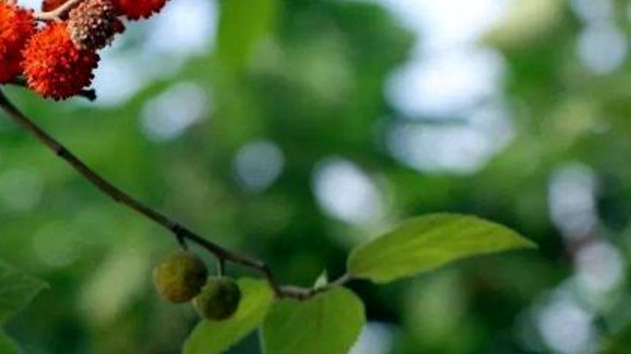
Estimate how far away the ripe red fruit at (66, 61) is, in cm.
178.5
